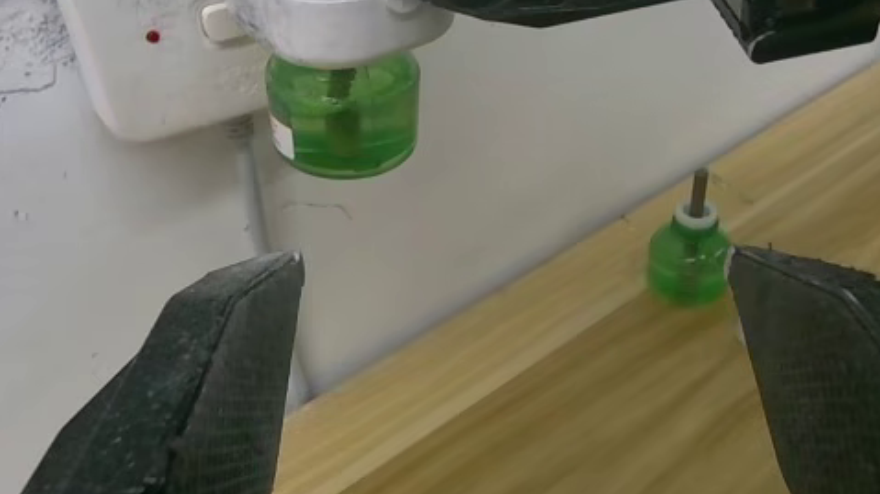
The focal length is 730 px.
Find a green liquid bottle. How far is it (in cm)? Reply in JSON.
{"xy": [342, 122], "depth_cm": 18.1}
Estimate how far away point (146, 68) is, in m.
0.209
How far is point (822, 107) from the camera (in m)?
0.519
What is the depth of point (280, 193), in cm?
28.4
